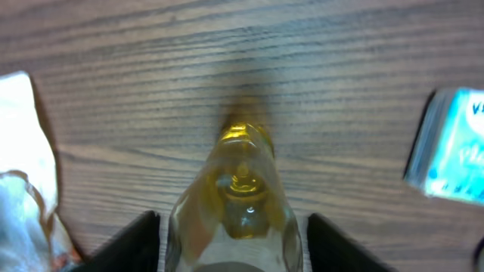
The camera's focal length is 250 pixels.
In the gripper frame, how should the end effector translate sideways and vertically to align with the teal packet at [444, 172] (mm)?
139 millimetres right, 21 millimetres down
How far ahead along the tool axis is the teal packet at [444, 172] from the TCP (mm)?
69 millimetres
